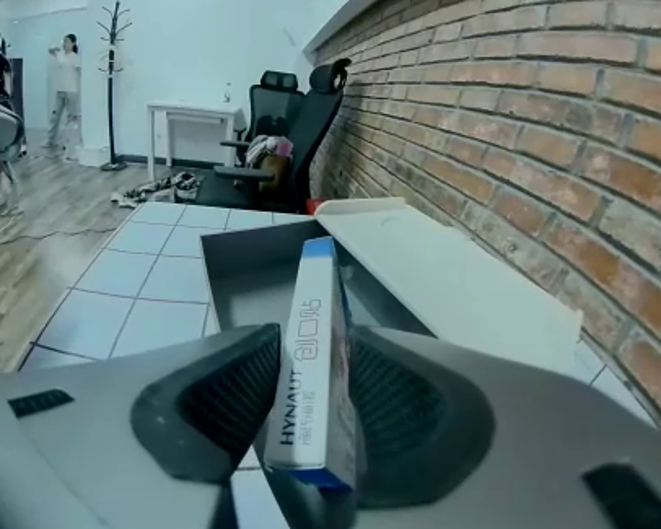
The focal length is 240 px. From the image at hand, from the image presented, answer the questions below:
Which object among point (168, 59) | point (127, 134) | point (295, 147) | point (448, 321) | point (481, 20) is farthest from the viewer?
point (127, 134)

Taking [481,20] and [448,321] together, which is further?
[481,20]

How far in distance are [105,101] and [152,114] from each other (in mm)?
979

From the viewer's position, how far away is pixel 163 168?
2212mm

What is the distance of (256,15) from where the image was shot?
1.556m

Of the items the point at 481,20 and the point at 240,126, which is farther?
the point at 240,126

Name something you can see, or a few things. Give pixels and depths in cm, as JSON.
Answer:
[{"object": "tiled table", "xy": [132, 288], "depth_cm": 19.4}, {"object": "open box", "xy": [251, 272], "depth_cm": 24.7}]

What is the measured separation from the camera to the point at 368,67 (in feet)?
2.843

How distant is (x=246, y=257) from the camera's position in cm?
23.5

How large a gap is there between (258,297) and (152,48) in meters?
3.009

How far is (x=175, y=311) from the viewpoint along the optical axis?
0.194 meters

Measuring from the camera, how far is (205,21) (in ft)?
4.828

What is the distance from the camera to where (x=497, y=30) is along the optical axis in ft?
1.028

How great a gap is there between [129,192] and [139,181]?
0.425 meters

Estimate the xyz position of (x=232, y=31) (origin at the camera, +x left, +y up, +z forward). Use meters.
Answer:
(0.942, 2.243, 1.600)

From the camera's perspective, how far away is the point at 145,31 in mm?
1338

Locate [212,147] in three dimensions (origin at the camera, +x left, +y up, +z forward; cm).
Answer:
(131.2, 126.6, 231.4)

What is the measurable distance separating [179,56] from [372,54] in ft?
7.181
